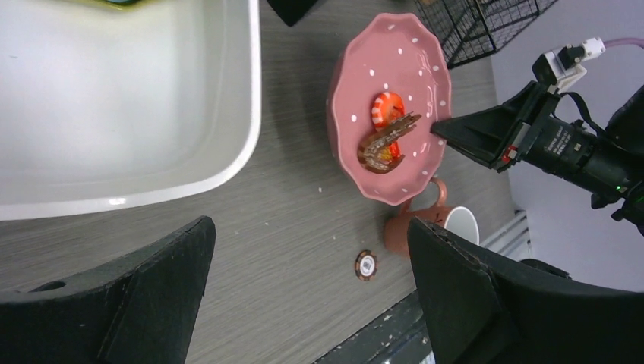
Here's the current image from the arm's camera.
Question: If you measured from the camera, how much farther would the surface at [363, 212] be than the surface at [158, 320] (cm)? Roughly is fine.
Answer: 35 cm.

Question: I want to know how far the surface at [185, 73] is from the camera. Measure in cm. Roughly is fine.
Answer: 30 cm.

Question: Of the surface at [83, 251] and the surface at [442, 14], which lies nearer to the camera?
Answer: The surface at [83, 251].

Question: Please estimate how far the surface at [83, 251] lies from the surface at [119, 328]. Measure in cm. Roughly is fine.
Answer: 22 cm.

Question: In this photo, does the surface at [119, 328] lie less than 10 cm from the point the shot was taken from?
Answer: Yes.

